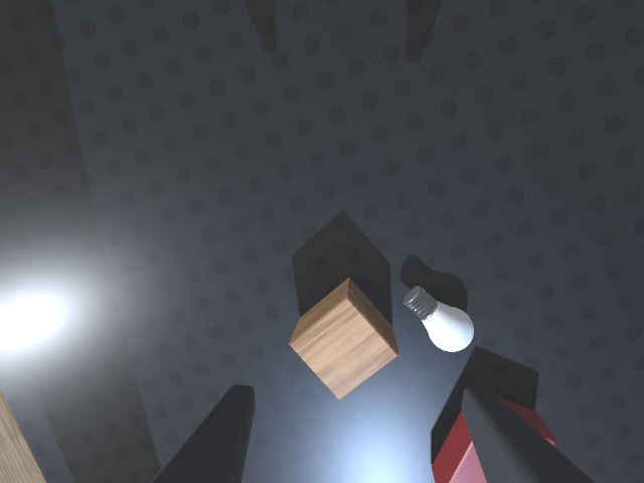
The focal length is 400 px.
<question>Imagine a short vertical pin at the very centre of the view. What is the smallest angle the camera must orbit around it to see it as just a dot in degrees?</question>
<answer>11 deg</answer>
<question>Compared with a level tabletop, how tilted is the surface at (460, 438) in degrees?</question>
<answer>90 deg</answer>
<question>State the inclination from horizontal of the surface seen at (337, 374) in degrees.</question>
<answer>0 deg</answer>
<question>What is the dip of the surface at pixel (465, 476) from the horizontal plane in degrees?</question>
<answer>0 deg</answer>
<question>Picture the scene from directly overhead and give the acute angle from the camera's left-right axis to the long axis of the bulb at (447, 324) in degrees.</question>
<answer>41 deg</answer>
